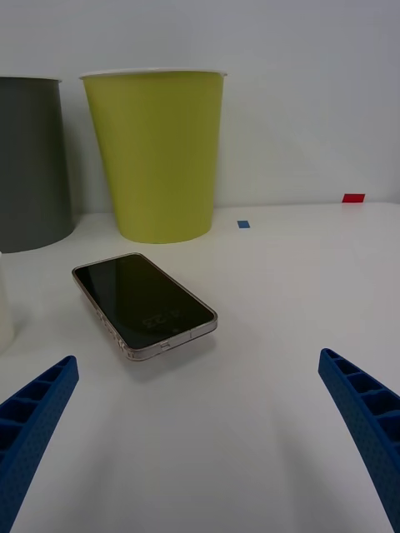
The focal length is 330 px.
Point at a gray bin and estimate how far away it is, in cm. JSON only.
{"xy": [35, 201], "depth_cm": 46.8}
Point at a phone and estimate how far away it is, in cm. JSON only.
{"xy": [143, 310], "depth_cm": 27.3}
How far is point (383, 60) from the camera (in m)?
0.55
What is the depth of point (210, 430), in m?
0.22
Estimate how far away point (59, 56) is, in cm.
51.6
